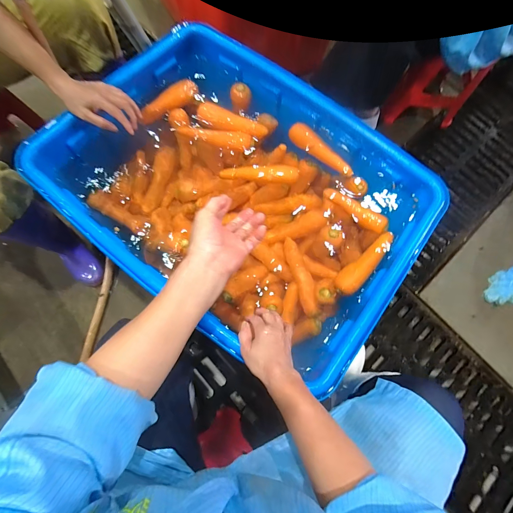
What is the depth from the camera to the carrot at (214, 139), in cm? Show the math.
Edges: (175, 131), (252, 144)
Real size parallel to the image plane ≈ 18.2 cm
Size in the image = √((252 − 175)² + (144 − 131)²) = 78 px
Focal length ≈ 280 px
Distance from the camera = focal length × real size / size in the image = 280 × 18.2 / 78 = 65.3 cm
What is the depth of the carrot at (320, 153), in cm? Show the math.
Edges: (292, 125), (347, 177)
Real size parallel to the image plane ≈ 17.7 cm
Size in the image = √((347 − 292)² + (177 − 125)²) = 76 px
Distance from the camera = focal length × real size / size in the image = 280 × 17.7 / 76 = 65.2 cm
